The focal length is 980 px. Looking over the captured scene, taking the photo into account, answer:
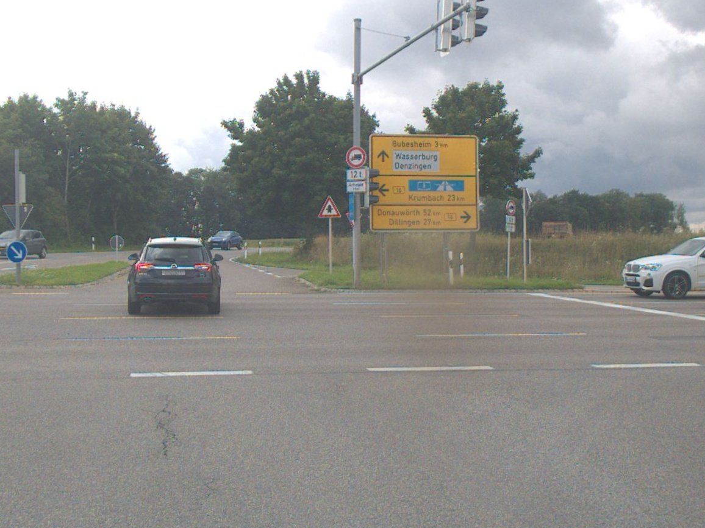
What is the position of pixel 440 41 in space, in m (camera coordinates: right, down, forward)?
(2.01, -4.89, 22.68)

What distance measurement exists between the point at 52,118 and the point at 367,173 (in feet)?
183

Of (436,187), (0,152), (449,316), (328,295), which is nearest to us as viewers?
(449,316)

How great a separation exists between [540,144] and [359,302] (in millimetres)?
28021

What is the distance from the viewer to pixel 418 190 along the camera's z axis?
98.6 feet

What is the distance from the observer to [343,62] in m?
28.9

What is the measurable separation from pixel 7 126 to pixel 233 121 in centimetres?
1580

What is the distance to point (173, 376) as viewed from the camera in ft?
36.7

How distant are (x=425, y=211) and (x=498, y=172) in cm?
1730

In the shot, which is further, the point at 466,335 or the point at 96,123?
the point at 96,123

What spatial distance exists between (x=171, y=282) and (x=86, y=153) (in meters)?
63.1

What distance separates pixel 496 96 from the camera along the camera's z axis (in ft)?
153

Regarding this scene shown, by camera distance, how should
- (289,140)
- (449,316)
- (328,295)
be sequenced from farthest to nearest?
(289,140)
(328,295)
(449,316)

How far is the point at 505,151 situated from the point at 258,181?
18749 millimetres

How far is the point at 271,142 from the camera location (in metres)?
58.8

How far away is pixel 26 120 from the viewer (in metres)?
77.7

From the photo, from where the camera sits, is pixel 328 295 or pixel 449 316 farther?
pixel 328 295

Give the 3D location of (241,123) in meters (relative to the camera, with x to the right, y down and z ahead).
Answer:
(-6.89, -8.33, 60.84)

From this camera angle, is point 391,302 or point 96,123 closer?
point 391,302

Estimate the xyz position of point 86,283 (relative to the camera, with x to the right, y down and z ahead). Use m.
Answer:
(-7.81, 0.55, 28.71)

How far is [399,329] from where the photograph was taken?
16.7m

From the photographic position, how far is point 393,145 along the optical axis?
29807mm

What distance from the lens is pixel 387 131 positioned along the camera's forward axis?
29830mm
